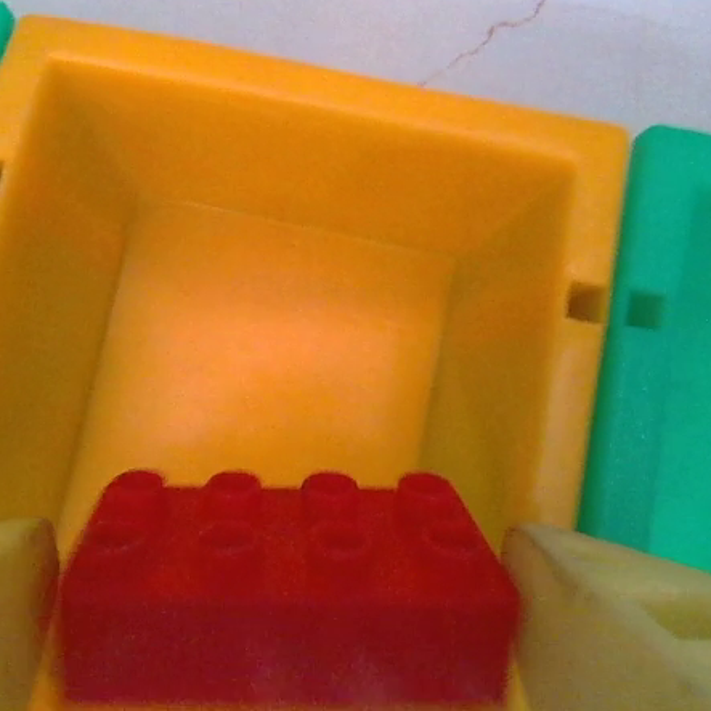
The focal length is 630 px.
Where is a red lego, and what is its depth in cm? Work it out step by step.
Position in the image: (223, 591)
Edge pixels: (61, 586), (516, 589)
Span in pixels = √((516 - 61)² + (589 - 586)²) = 455 px
Physical span ≈ 5.8 cm
Depth = focal length × physical span / span in pixels = 630 × 5.8 / 455 = 8.0 cm
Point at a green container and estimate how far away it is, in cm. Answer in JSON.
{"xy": [687, 469], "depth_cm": 18.1}
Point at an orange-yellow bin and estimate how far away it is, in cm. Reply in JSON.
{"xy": [220, 260], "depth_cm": 18.9}
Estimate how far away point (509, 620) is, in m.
0.080
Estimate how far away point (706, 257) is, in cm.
14.5
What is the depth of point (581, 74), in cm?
19.8
